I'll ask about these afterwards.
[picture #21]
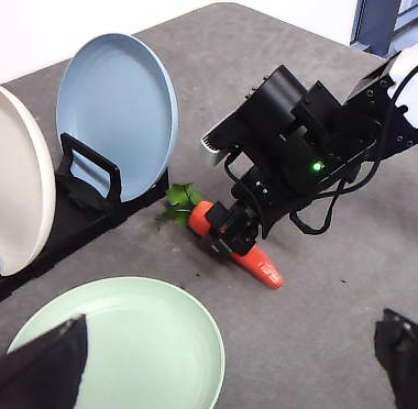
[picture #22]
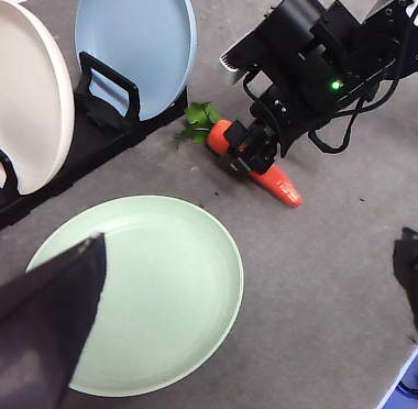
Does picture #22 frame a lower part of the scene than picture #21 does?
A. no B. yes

B

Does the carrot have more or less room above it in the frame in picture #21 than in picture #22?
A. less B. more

B

